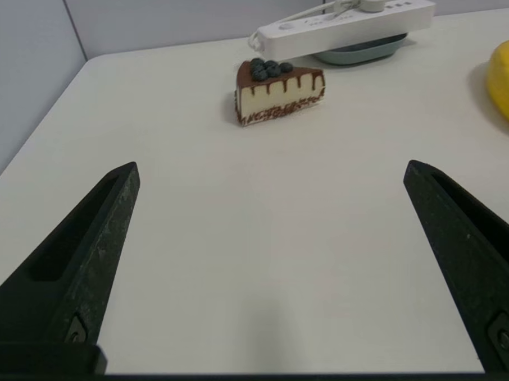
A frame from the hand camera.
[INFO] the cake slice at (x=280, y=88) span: 9.5 centimeters
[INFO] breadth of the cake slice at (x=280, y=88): 5.7 centimeters
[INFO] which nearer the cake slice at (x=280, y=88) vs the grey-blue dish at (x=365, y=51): The cake slice
